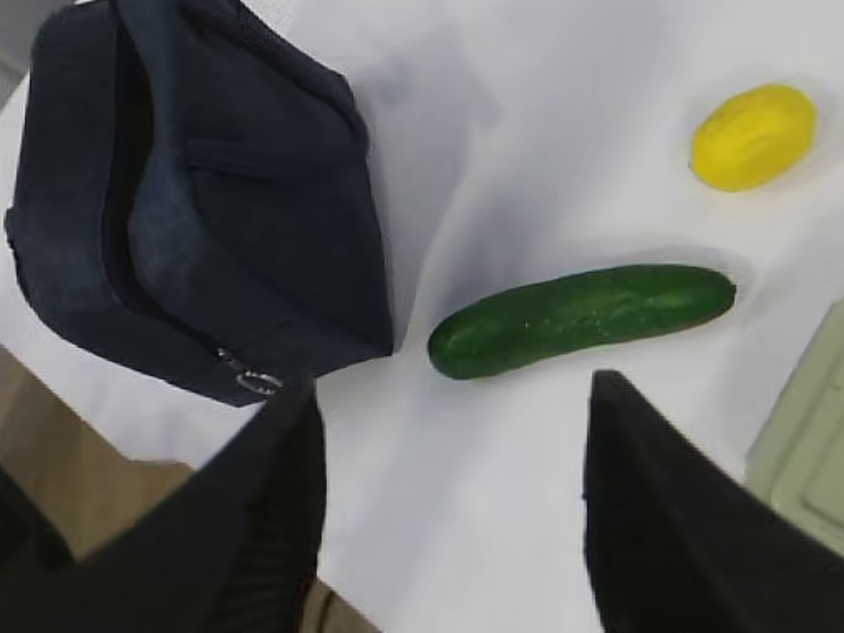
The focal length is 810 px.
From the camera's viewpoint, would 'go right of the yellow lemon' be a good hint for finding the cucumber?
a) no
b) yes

a

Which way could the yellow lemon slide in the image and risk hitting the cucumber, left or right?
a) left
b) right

a

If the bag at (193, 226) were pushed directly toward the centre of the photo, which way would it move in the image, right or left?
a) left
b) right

b

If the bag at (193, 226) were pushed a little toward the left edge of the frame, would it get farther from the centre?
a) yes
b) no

a

